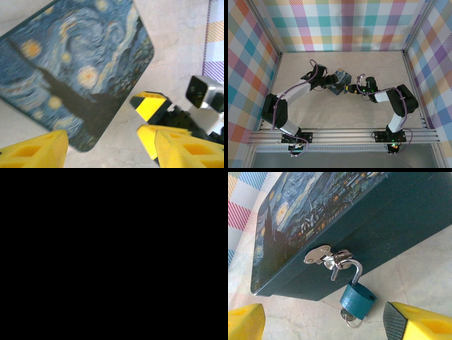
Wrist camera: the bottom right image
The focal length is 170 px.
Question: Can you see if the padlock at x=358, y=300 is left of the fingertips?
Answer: no

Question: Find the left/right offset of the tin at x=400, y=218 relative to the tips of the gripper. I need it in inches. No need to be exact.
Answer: 2 in to the right

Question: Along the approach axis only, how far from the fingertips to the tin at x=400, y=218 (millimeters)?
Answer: 33 mm

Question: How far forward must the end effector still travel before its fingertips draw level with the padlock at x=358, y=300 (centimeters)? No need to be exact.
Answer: 3 cm

